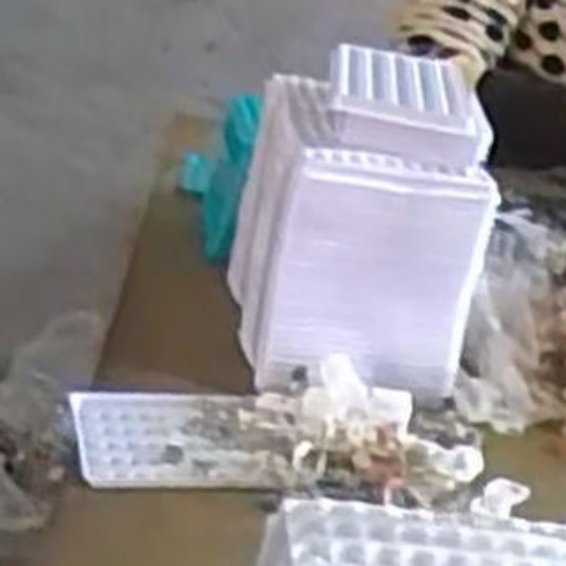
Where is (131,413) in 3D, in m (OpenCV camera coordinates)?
(-0.089, 0.076, 0.816)

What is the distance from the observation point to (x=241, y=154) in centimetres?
101.0

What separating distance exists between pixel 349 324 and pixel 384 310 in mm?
24

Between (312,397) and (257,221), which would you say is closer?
(312,397)

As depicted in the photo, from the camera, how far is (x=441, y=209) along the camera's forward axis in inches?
32.67

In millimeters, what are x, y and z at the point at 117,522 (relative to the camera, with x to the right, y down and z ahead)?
(-85, 123, 715)

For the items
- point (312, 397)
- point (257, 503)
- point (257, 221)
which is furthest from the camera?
point (257, 221)

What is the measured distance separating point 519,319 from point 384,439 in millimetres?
190

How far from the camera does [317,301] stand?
33.45 inches

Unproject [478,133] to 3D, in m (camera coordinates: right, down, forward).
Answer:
(0.119, -0.091, 0.825)

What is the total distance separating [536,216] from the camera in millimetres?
1251

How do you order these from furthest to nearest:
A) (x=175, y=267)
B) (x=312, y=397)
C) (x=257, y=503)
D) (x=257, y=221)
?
(x=175, y=267)
(x=257, y=221)
(x=312, y=397)
(x=257, y=503)

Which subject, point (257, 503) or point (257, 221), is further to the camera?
point (257, 221)

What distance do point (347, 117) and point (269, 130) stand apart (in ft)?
0.293

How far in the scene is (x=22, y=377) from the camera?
170.4 centimetres

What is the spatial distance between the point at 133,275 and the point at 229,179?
0.430 ft

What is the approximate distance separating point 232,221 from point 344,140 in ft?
0.685

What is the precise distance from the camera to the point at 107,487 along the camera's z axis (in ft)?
2.458

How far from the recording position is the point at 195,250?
42.94 inches

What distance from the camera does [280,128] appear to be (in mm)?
878

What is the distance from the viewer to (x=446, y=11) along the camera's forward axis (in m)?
1.406

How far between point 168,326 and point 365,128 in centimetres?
31.7
